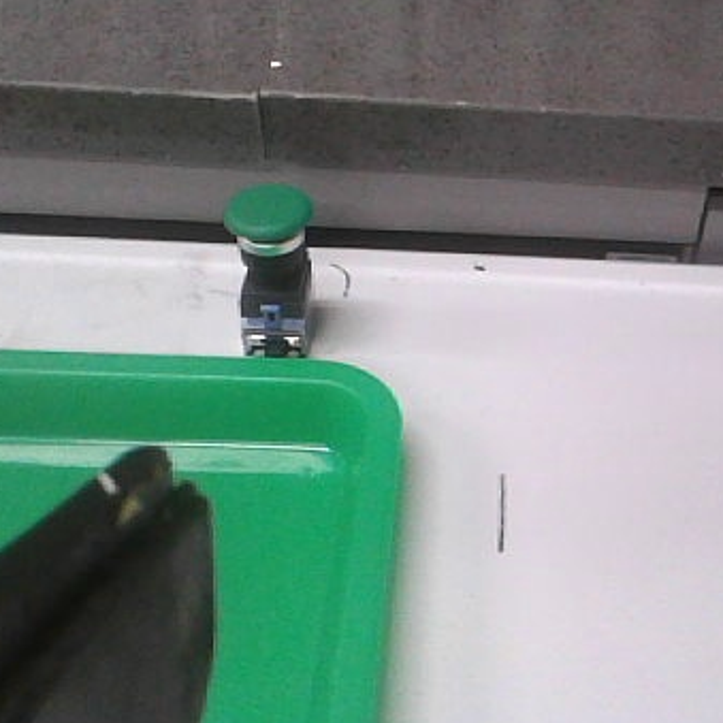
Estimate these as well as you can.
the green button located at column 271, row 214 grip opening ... 3.7 centimetres
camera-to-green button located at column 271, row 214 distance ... 45.6 centimetres
